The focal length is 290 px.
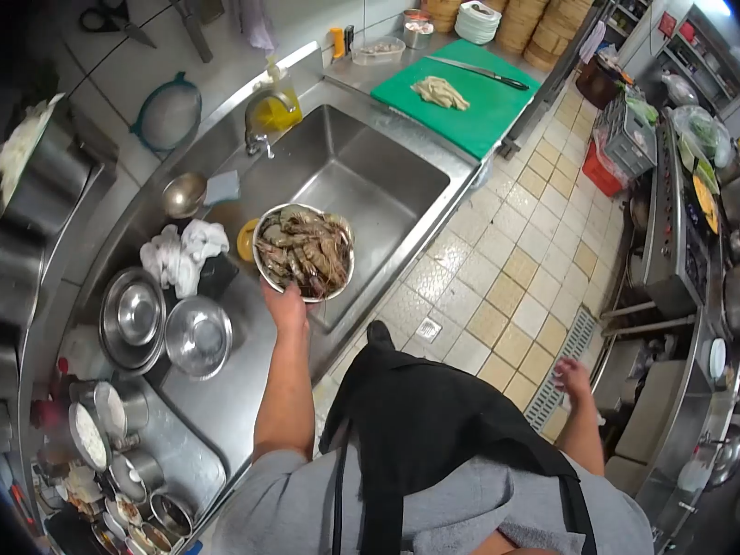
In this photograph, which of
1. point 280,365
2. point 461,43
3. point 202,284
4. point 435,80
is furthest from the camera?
point 461,43

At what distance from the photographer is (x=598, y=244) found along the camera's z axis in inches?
61.70

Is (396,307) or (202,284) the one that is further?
(396,307)

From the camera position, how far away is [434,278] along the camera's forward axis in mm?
1478

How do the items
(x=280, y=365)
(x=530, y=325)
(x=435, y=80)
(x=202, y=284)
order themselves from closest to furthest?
(x=280, y=365), (x=202, y=284), (x=435, y=80), (x=530, y=325)

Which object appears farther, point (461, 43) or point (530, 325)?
point (530, 325)

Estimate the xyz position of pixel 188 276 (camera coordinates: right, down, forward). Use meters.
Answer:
(-0.428, -0.004, 0.572)

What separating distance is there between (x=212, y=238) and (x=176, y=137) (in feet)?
0.89

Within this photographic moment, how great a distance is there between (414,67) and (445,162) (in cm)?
39.5

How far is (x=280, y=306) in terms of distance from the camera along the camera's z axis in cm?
47.7

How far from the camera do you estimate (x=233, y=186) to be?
64.9 centimetres

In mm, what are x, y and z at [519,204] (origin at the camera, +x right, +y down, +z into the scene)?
(938, -468, 1585)

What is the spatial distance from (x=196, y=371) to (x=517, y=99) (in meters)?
1.19

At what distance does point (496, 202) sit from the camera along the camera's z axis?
1582mm

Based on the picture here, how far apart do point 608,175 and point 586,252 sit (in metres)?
0.67

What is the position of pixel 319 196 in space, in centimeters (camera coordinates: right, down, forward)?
(-18.8, -30.2, 102.2)

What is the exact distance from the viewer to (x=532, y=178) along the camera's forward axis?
165.5cm

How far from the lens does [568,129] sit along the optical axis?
1805mm

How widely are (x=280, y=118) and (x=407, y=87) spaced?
1.253 ft

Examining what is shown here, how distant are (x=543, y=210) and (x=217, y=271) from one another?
6.024 feet

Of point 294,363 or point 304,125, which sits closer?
point 294,363

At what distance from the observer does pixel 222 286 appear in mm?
609

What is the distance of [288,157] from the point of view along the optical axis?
2.688 feet
